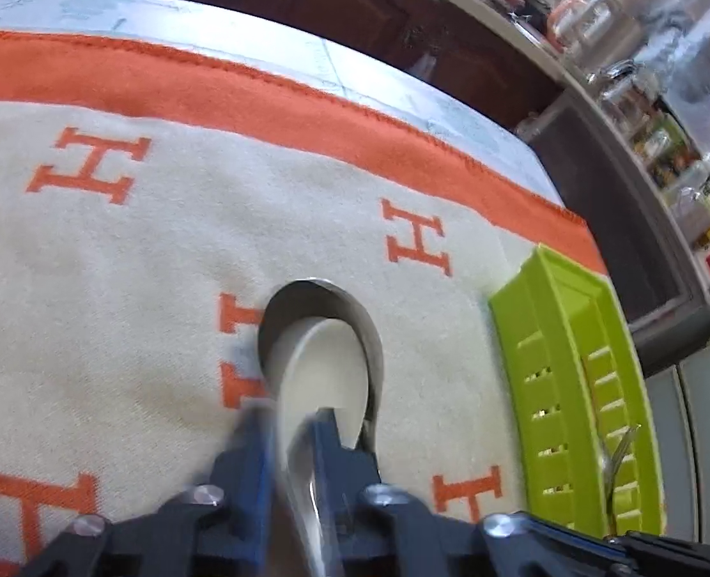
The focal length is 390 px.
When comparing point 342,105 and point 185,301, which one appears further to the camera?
point 342,105

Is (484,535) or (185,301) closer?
(484,535)

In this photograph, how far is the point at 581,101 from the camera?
723 mm

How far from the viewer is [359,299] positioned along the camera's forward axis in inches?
6.74

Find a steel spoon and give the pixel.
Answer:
[357,319]

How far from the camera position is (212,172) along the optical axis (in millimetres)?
165

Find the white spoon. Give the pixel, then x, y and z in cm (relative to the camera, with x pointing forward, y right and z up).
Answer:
(321, 371), at (11.3, -1.0, -2.4)

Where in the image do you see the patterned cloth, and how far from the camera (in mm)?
(49, 307), 100 mm

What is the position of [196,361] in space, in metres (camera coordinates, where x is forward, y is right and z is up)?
(0.121, -0.052, -0.024)

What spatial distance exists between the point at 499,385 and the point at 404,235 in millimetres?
94

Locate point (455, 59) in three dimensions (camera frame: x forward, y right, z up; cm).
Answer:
(74.1, 23.6, 49.9)

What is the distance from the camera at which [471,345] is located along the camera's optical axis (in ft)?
0.644

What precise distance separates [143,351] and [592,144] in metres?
0.918

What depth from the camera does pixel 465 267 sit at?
22.8 centimetres

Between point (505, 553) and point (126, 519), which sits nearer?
point (505, 553)

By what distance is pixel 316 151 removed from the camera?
0.686 ft

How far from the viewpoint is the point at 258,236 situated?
0.159m

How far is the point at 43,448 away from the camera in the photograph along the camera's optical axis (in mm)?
80

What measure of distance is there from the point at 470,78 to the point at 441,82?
7.3 cm

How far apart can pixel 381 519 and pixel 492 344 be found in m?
0.153
